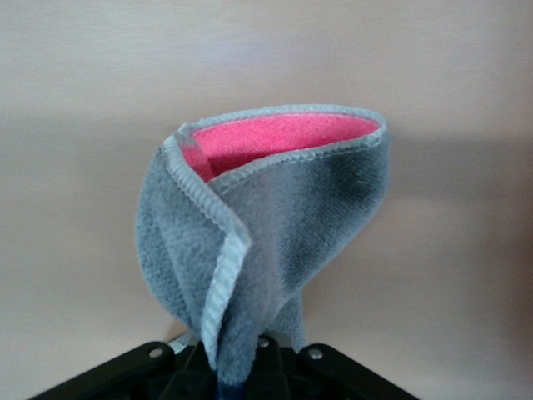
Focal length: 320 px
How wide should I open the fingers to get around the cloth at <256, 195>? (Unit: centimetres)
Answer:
9.4
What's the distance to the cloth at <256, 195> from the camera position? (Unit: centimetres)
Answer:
12.5
